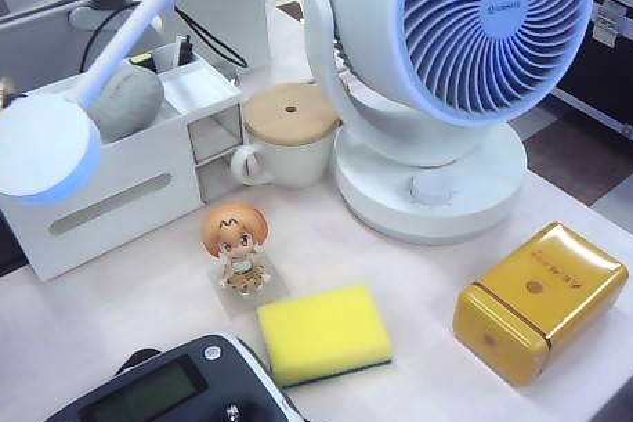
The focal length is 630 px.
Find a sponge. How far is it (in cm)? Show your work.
Location: (329, 334)
Edges: (267, 348), (380, 320)
Apparent size = sqrt((380 - 267)^2 + (348 - 320)^2) = 116 px
True size: about 9.8 cm
Depth = focal length * true size / apparent size = 630 * 9.8 / 116 = 53.2 cm
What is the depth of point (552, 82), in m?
0.548
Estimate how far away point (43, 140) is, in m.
0.343
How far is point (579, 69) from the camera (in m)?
1.939
